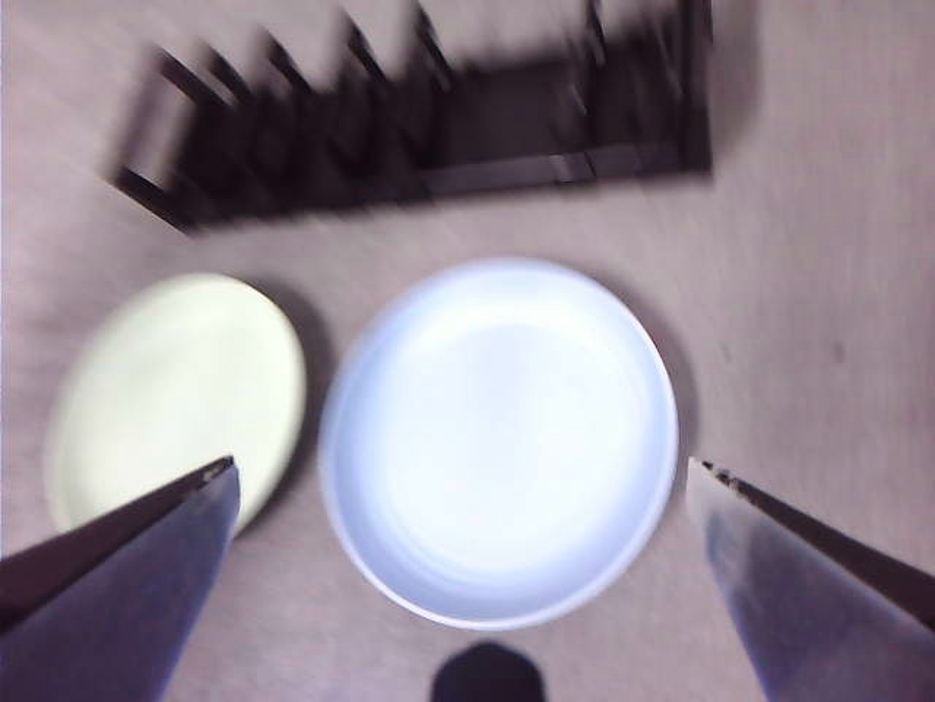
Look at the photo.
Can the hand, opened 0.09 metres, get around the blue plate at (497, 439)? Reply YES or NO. NO
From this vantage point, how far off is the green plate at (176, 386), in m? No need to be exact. 0.48 metres
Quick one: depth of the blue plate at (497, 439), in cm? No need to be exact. 38 centimetres
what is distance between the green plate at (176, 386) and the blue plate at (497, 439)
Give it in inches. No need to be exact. 10 inches
